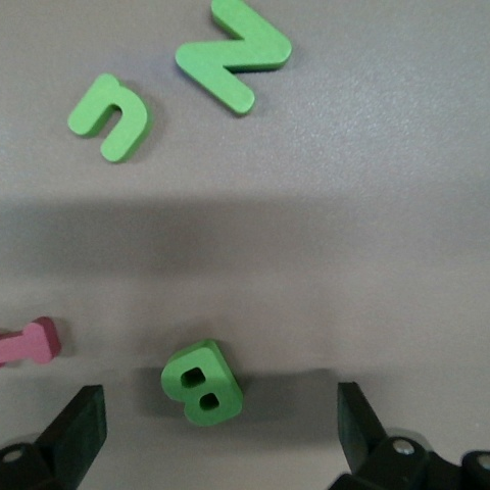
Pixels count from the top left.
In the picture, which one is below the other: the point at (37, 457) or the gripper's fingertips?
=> In the picture, the point at (37, 457) is below the gripper's fingertips.
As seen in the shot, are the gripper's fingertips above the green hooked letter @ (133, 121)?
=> No.
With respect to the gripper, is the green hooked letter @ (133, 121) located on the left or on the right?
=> That's left.
